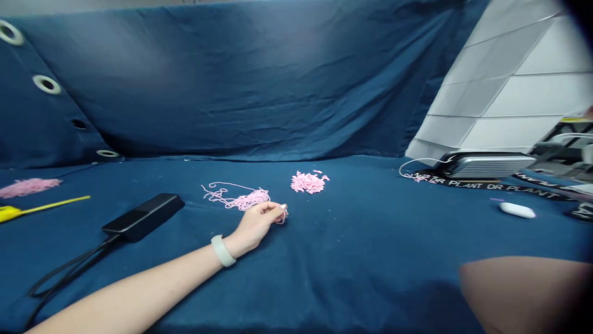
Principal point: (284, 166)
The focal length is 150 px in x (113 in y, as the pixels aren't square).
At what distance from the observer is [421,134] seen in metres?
0.633

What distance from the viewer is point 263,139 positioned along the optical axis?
67.9 centimetres

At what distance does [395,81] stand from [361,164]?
42.3cm

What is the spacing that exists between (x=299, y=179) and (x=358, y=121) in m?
0.420

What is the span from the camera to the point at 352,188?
46.1 cm

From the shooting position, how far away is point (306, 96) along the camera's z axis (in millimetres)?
567

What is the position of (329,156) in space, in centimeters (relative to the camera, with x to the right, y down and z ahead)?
(21.7, -6.3, 70.7)

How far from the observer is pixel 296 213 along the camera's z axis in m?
0.356

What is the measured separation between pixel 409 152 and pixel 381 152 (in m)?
0.128

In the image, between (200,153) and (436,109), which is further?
(200,153)

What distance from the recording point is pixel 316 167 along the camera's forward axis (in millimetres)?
623

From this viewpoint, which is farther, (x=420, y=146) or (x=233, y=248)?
(x=420, y=146)

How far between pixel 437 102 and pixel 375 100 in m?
0.213

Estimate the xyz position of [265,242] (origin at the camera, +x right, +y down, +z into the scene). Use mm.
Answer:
(-38, 193, 278)

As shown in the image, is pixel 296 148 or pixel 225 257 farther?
pixel 296 148

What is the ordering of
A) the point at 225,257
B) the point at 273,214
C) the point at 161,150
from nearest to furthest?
1. the point at 225,257
2. the point at 273,214
3. the point at 161,150

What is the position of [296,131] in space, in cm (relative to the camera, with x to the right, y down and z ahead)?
(5.2, -21.3, 66.0)

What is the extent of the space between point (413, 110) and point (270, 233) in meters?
0.787

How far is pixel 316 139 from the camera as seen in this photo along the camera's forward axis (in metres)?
0.656

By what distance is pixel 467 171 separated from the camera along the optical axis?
0.459 metres

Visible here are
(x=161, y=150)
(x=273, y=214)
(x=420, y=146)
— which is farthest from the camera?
(x=161, y=150)

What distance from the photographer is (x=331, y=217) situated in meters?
0.345

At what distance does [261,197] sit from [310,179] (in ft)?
0.587
